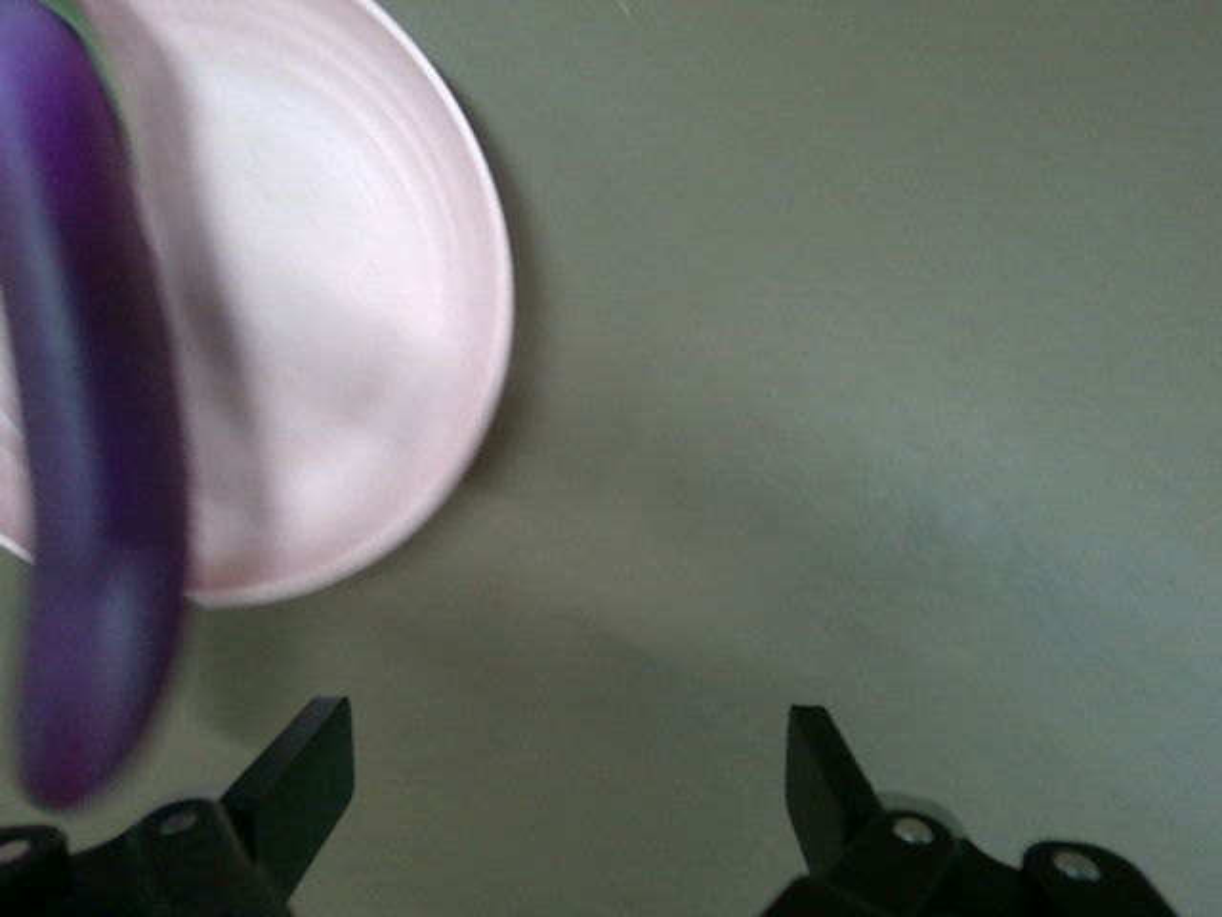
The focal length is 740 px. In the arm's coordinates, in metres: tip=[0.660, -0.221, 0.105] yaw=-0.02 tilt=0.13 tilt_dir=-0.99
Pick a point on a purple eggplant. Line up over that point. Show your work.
Purple eggplant: pixel (86, 325)
Going straight down, the gripper lands at: (567, 585)
Gap right in the image ≈ -0.120 m
Gap up in the image ≈ 0.094 m
Image right, in the arm's axes = (cos(yaw), sin(yaw)) = (cos(-0.02), sin(-0.02)) = (1.000, -0.020)
Image up, in the arm's axes = (-sin(yaw), cos(yaw)) = (0.020, 1.000)
Move = gap right × image right + gap up × image up = -0.120 × (1.000, -0.020) + 0.094 × (0.020, 1.000) = (-0.118, 0.096) m
Target = tip + move = (0.660, -0.221) + (-0.118, 0.096) = (0.542, -0.125) m
Length of the move = √((-0.118)² + 0.096²) = 0.152 m
Lined up before moving (within 0.02 m)? 0.152 ≥ 0.02, so no
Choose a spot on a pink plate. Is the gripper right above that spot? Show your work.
Pink plate: pixel (325, 220)
Going straight down, the gripper lands at: (567, 585)
Gap right in the image ≈ -0.072 m
Gap up in the image ≈ 0.125 m
Image right, in the arm's axes = (cos(yaw), sin(yaw)) = (cos(-0.02), sin(-0.02)) = (1.000, -0.020)
Image up, in the arm's axes = (-sin(yaw), cos(yaw)) = (0.020, 1.000)
Move = gap right × image right + gap up × image up = -0.072 × (1.000, -0.020) + 0.125 × (0.020, 1.000) = (-0.069, 0.126) m
Target = tip + move = (0.660, -0.221) + (-0.069, 0.126) = (0.591, -0.095) m
Length of the move = √((-0.069)² + 0.126²) = 0.144 m
Lined up (within 0.02 m)? 0.144 ≥ 0.02, so no
